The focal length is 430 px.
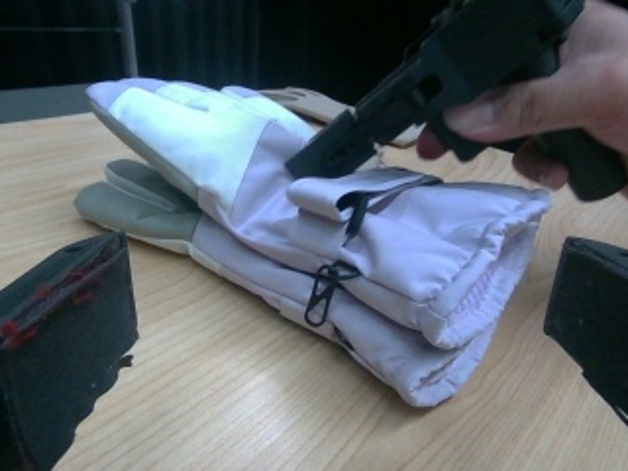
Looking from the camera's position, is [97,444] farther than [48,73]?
No

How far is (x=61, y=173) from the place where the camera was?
32.1cm

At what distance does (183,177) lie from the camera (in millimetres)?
199

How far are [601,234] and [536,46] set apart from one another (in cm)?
21.0

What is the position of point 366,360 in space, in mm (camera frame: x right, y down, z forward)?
(20, 48, 164)

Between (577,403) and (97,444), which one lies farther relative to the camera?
(577,403)

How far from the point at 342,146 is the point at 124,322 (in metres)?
0.135

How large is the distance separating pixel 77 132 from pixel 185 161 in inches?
11.07

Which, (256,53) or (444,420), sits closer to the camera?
(444,420)

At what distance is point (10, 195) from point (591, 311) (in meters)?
0.331

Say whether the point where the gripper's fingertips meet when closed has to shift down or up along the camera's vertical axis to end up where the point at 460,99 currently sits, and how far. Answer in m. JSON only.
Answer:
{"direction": "up", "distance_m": 0.057}

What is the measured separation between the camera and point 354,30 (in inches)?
45.19

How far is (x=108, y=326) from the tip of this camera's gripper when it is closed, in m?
0.058

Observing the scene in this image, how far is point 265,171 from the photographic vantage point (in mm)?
201

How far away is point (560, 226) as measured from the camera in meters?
0.313

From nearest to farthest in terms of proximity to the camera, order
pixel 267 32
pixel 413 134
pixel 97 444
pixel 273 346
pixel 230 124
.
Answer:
pixel 97 444 < pixel 273 346 < pixel 230 124 < pixel 413 134 < pixel 267 32

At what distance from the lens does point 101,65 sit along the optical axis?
1.000 metres

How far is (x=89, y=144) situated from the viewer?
0.382m

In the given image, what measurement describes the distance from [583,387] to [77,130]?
45.7cm

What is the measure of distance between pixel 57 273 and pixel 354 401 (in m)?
0.124

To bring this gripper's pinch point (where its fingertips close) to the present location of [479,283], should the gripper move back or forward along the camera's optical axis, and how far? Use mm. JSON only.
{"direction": "forward", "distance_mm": 41}

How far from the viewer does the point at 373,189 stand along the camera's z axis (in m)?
0.168

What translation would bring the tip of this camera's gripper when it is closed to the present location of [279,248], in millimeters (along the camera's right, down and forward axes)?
(-22, -1, 76)

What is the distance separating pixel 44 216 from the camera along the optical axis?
26.1 cm

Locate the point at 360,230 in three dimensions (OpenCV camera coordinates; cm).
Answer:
(1.8, -0.2, 16.5)

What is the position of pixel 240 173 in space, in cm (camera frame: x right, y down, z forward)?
(-3.4, -2.9, 19.6)

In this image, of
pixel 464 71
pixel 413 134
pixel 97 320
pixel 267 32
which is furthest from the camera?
pixel 267 32
